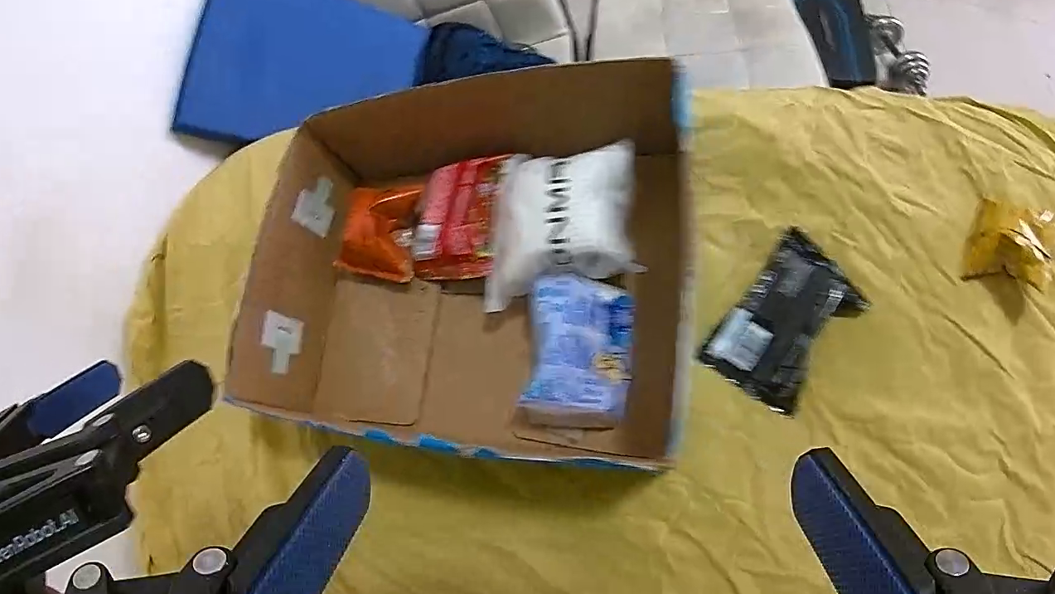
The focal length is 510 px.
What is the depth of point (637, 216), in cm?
38.3
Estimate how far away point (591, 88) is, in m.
0.333
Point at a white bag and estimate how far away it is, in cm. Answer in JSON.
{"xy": [567, 219], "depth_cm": 32.7}
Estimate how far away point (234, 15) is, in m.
0.511
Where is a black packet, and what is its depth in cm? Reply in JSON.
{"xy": [781, 314], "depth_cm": 33.5}
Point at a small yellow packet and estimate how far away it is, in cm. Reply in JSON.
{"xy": [1006, 241], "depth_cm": 28.3}
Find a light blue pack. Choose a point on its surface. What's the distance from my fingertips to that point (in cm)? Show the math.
Where the fingertips would meet: pixel (581, 448), depth ≈ 12.9 cm
Light blue pack: pixel (578, 352), depth ≈ 32.0 cm
Forward = object depth - fingertip depth = 32.0 - 12.9 = 19.1 cm
Right of the fingertips ≈ 0.0 cm
Down from the fingertips ≈ -0.8 cm
Straight-line distance = √(forward² + right² + down²) = √(19.1² + 0.0² + (-0.8)²) = 19.1 cm
